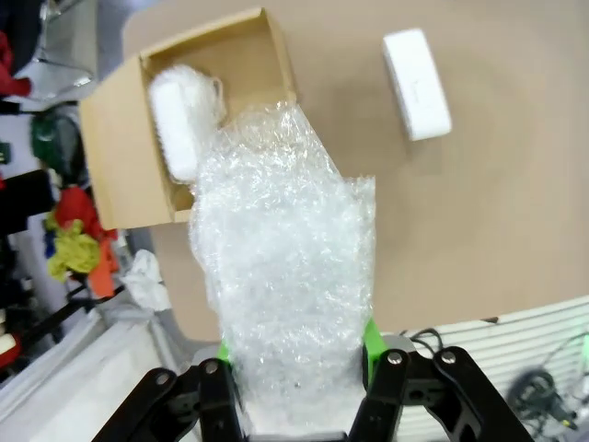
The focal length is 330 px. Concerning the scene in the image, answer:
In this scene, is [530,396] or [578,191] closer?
[578,191]

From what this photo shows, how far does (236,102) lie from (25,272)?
92.64 inches

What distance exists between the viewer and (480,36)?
0.374m

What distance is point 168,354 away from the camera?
5.526ft

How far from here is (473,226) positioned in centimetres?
44.8

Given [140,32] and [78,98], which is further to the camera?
[78,98]

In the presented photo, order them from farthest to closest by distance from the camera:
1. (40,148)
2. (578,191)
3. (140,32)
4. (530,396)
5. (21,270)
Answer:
1. (21,270)
2. (40,148)
3. (530,396)
4. (140,32)
5. (578,191)

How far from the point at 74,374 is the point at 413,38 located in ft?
5.596

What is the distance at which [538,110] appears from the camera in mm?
385

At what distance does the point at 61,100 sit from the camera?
4.679 feet

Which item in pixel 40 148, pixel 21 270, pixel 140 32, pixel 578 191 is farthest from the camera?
pixel 21 270

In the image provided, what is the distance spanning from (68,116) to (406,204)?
63.53 inches

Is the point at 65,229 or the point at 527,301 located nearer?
the point at 527,301

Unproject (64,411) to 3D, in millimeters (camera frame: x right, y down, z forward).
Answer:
(-933, 739, 958)

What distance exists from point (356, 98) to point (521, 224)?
12.29 inches

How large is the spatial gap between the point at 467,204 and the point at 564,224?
0.616ft

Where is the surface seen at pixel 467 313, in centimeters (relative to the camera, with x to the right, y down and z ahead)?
(27.6, 14.1, 48.3)

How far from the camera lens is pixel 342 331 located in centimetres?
11.1

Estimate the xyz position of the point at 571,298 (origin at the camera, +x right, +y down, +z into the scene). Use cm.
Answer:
(48.8, 12.9, 44.5)

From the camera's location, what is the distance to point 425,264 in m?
0.475

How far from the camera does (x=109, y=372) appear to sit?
1.280 meters

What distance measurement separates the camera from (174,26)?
44.0 centimetres

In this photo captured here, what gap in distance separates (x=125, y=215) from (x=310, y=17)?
1.310 ft
